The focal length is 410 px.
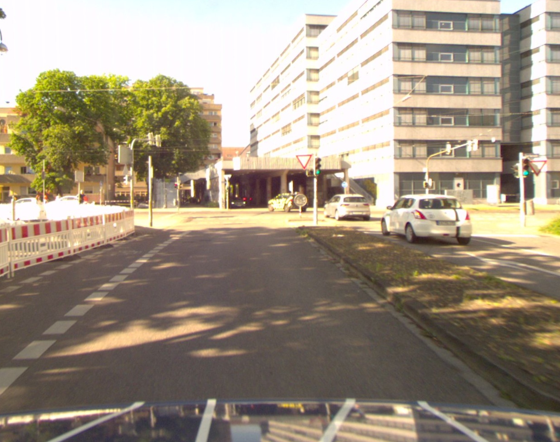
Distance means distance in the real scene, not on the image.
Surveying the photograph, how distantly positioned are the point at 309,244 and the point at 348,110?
5033 centimetres

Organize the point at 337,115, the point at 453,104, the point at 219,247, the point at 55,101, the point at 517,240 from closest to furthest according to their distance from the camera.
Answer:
the point at 219,247
the point at 517,240
the point at 55,101
the point at 453,104
the point at 337,115

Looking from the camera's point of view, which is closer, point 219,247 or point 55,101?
point 219,247

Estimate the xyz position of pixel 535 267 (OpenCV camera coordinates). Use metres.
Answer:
(5.55, 0.99, 10.40)

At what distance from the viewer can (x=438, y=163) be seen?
168 feet

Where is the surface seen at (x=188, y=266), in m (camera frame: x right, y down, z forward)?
(-2.17, 1.04, 9.31)

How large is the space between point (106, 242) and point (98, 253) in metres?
0.42

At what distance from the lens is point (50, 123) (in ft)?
163

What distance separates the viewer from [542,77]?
177ft

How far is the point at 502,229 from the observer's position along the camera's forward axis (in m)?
20.7

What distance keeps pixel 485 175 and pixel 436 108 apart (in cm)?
1002

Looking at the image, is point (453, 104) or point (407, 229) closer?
point (407, 229)

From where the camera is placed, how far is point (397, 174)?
50.0 m

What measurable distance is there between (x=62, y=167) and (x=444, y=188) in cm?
4915

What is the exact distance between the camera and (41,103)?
47.0 metres

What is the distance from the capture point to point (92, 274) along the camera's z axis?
329 inches

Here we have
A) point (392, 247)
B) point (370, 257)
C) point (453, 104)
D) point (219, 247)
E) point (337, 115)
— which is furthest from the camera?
point (337, 115)

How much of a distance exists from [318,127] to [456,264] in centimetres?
6263

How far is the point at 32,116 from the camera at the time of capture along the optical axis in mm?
50850

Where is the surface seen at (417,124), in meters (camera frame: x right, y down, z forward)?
(15.29, -11.28, 50.30)

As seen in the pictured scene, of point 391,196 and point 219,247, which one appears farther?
point 391,196

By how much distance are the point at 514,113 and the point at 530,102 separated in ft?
6.54

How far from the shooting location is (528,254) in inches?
492
